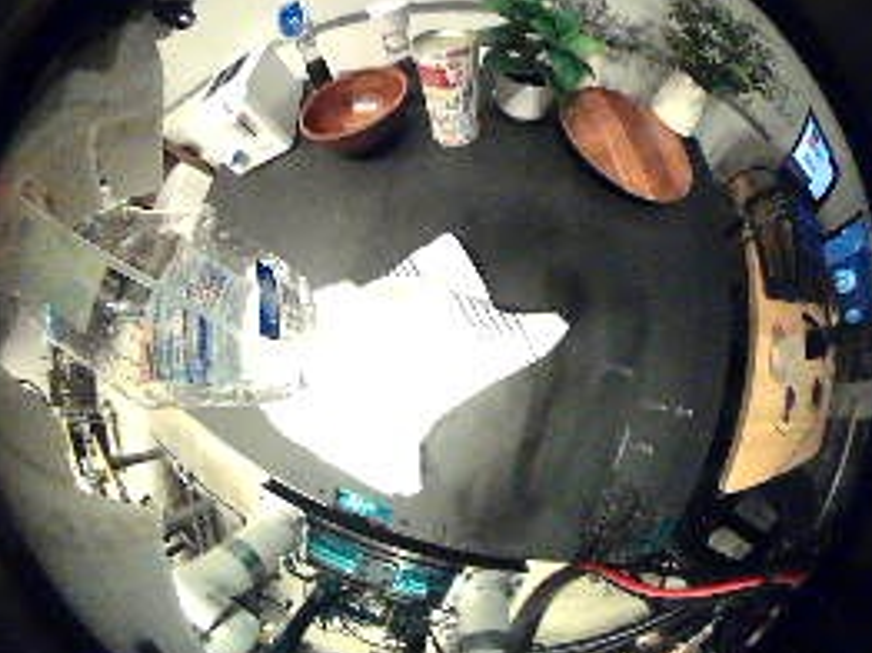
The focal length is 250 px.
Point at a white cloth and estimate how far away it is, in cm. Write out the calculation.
Location: (404, 344)
Edge pixels: (326, 286), (455, 407)
Apparent span = √((455 − 326)² + (407 − 286)²) = 177 px
Physical span ≈ 21.9 cm
Distance = focal length × physical span / apparent span = 250 × 21.9 / 177 = 30.9 cm
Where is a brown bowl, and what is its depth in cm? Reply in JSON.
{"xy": [351, 114], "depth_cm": 37.4}
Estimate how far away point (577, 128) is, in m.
0.294
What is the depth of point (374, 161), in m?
0.381
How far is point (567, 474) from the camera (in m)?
0.284
